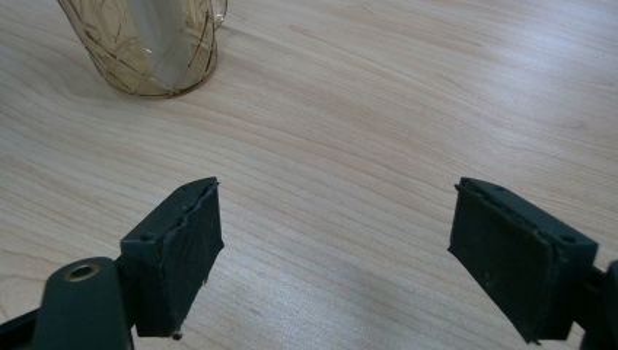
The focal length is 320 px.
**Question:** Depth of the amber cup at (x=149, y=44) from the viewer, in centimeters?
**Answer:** about 16.1 cm

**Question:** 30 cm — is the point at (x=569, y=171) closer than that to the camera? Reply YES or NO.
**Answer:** YES

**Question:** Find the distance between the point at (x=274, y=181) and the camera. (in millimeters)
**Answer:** about 159 mm

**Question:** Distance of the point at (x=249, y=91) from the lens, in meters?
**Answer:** about 0.197 m

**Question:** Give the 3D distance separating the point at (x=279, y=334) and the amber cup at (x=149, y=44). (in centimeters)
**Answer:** about 15.1 cm

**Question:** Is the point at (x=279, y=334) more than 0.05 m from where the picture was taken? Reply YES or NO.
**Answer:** YES

